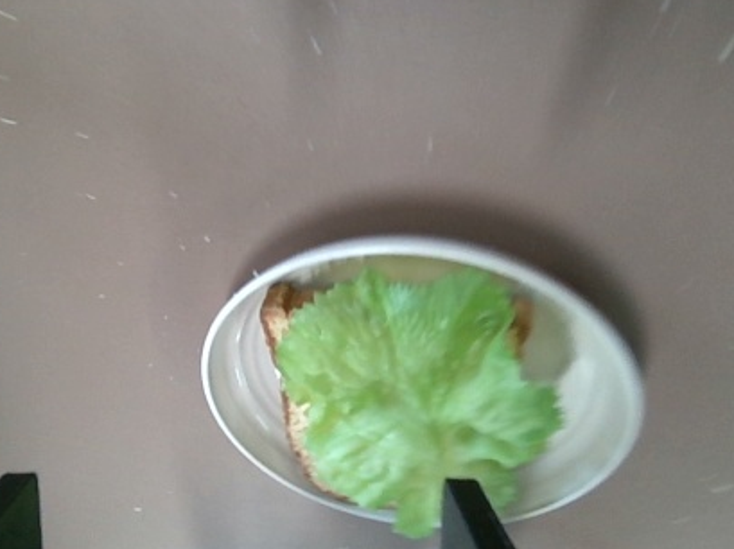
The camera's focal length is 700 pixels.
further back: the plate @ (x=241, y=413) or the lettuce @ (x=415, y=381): plate
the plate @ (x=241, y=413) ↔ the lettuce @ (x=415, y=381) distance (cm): 11.5
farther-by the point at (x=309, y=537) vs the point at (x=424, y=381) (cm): 20.7
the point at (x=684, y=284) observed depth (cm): 29.5
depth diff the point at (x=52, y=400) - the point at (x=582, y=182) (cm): 15.0
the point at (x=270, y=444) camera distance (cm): 36.8
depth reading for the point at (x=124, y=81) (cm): 26.1
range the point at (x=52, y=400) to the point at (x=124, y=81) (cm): 24.3
